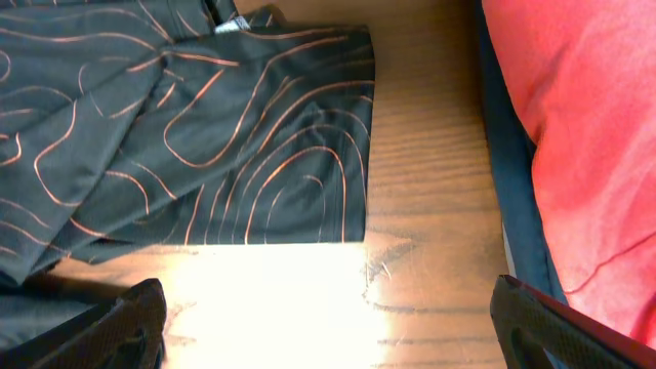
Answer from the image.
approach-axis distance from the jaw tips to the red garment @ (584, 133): 9.2 centimeters
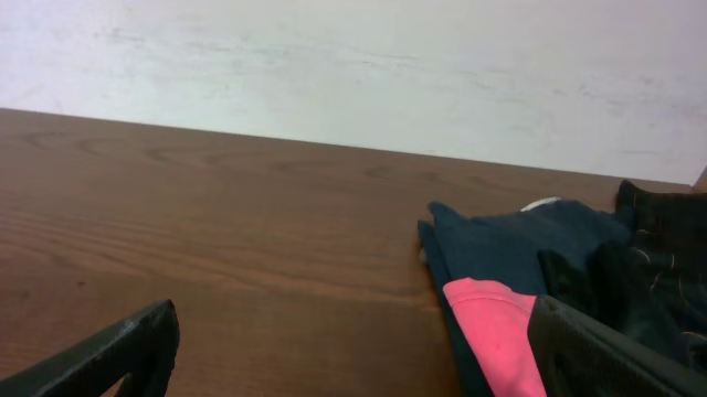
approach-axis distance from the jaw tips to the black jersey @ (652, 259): 19.3 centimeters
